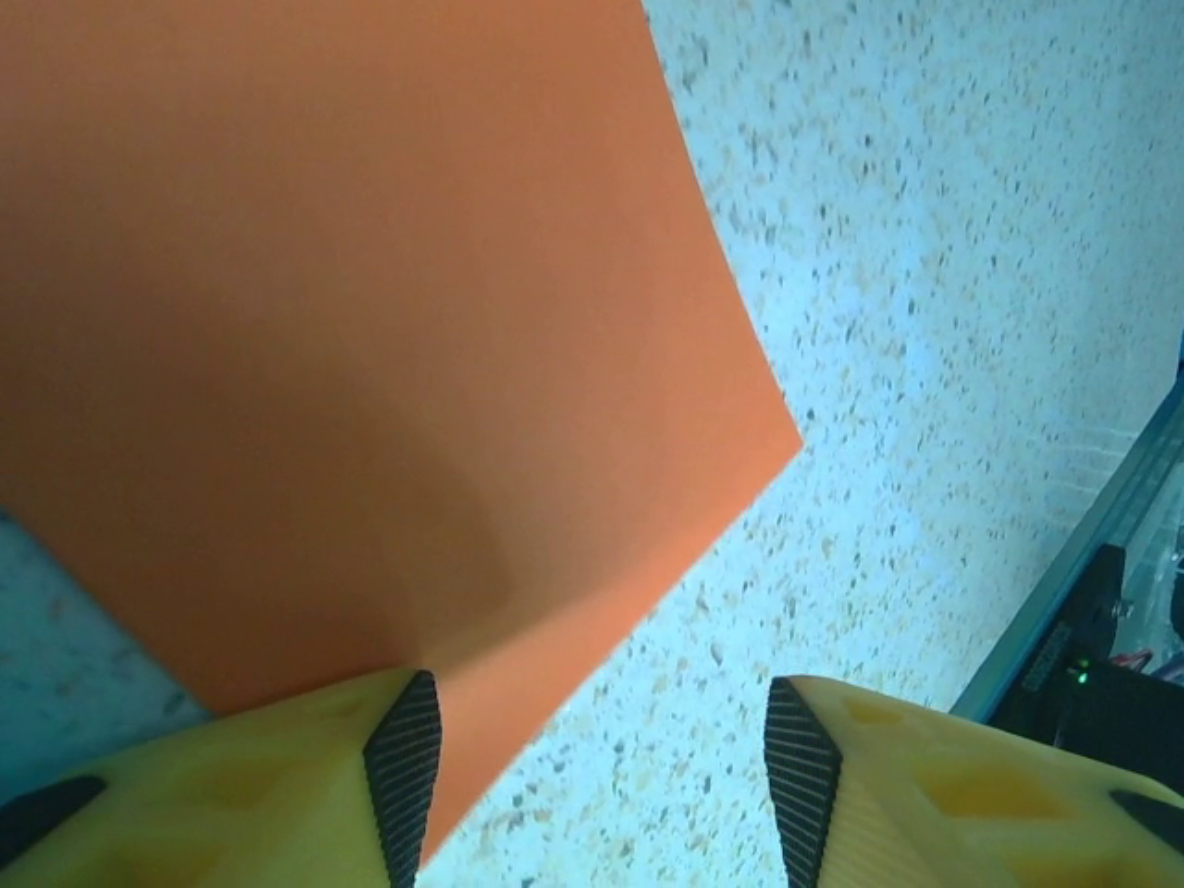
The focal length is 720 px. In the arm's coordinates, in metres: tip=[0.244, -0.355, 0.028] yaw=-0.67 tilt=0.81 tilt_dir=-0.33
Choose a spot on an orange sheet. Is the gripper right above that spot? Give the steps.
Orange sheet: at (383, 374)
Going straight down, the gripper lands at: (514, 654)
Gap right in the image ≈ -0.017 m
Gap up in the image ≈ 0.043 m
Image right, in the arm's axes = (cos(yaw), sin(yaw)) = (cos(-0.67), sin(-0.67)) = (0.784, -0.621)
Image up, in the arm's axes = (-sin(yaw), cos(yaw)) = (0.621, 0.784)
Move = gap right × image right + gap up × image up = -0.017 × (0.784, -0.621) + 0.043 × (0.621, 0.784) = (0.013, 0.044) m
New position = tip + move = (0.244, -0.355) + (0.013, 0.044) = (0.257, -0.311) m
Length of the move = √(0.013² + 0.044²) = 0.046 m
Lined up (within 0.02 m)? 0.046 ≥ 0.02, so no
